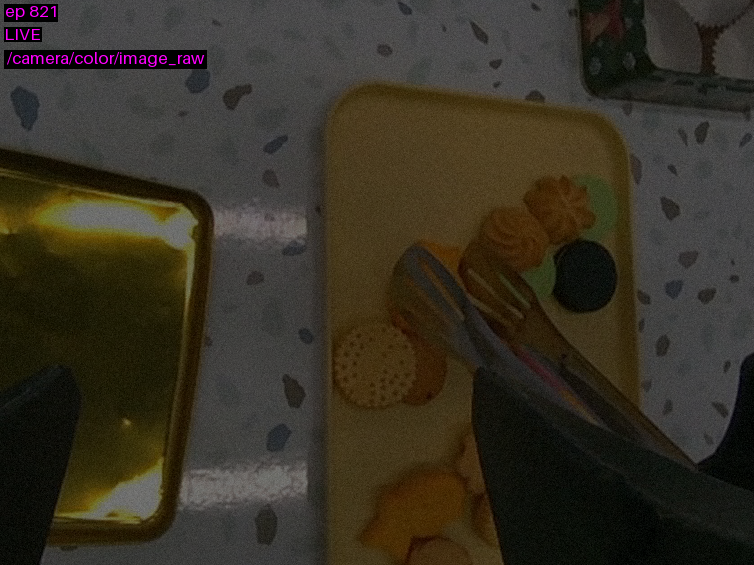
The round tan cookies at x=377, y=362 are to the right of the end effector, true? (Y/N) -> Y
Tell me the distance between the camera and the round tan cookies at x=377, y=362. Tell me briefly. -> The round tan cookies at x=377, y=362 sit about 37.9 cm away.
